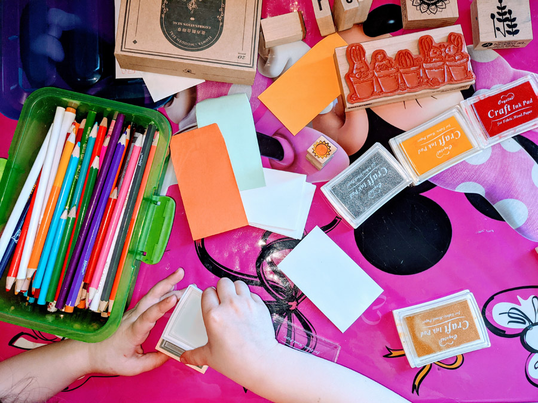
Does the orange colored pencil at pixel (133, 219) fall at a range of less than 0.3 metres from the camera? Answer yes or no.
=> no
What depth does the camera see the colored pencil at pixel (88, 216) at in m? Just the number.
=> 0.410
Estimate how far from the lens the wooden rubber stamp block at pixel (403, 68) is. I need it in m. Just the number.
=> 0.443
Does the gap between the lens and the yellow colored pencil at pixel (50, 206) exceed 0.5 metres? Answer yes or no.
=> no
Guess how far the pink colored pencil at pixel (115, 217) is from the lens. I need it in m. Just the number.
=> 0.412
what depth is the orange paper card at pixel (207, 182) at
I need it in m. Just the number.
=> 0.451
